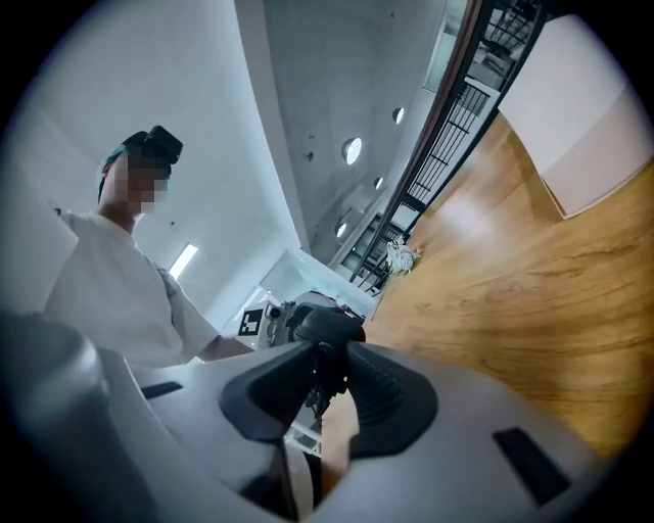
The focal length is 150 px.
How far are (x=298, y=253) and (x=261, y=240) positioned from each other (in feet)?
2.873

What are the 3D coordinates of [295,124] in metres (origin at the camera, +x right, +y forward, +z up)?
(-0.584, 2.091, 2.456)

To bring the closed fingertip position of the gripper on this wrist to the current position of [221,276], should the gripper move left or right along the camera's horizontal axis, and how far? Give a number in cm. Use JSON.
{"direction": "left", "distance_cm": 222.5}

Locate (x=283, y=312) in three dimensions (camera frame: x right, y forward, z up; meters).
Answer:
(-0.080, 0.257, -0.081)

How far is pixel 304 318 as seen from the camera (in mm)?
254

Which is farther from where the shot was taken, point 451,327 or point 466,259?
point 466,259

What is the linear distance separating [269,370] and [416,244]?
2.178 ft

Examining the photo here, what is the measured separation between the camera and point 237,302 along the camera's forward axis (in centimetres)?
264.6

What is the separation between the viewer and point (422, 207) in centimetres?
88.4

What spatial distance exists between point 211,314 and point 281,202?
2.601m

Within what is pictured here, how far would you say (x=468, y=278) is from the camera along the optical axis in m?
0.188

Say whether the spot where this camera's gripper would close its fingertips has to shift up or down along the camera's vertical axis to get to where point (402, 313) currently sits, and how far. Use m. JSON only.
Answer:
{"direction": "down", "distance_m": 0.064}

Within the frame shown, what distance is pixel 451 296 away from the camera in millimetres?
209

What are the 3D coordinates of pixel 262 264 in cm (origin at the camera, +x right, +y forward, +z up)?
(-131.3, 286.7, 3.1)

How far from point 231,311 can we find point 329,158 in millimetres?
3975

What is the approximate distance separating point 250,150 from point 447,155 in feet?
18.945

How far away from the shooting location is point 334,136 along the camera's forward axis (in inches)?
115.39

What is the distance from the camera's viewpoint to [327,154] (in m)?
3.158

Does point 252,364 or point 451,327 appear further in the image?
point 451,327

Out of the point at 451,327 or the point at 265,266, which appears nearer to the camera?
the point at 451,327

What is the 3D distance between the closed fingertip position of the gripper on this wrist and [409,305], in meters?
0.310

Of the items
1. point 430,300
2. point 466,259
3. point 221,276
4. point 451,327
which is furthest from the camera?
point 221,276

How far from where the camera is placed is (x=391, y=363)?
72 millimetres

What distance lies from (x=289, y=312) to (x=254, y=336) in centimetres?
7.2

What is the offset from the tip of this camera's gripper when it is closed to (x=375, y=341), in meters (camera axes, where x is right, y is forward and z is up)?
(0.135, 0.290, -0.159)

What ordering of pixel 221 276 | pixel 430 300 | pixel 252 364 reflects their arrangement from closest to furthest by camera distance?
pixel 252 364 → pixel 430 300 → pixel 221 276

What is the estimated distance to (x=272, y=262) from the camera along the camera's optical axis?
9.399 feet
